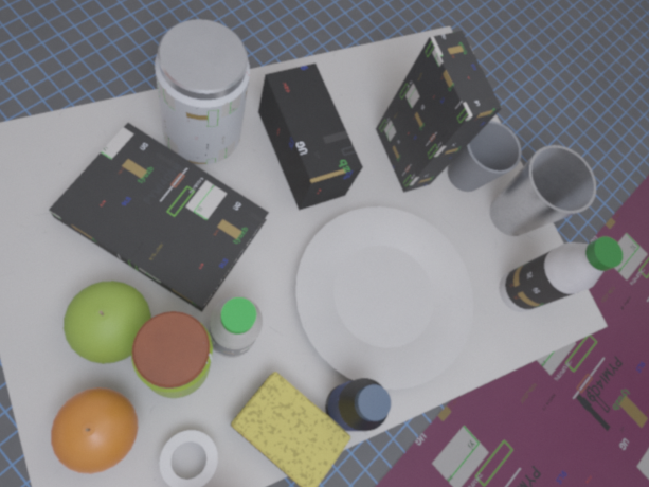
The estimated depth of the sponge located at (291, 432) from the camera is 532 mm.
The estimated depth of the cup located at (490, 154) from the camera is 680 mm.
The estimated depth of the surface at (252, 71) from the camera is 685 mm.
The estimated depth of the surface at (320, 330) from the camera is 591 mm.
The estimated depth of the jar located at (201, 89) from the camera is 498 mm.
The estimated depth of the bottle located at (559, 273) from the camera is 554 mm.
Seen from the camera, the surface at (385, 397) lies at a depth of 497 mm.
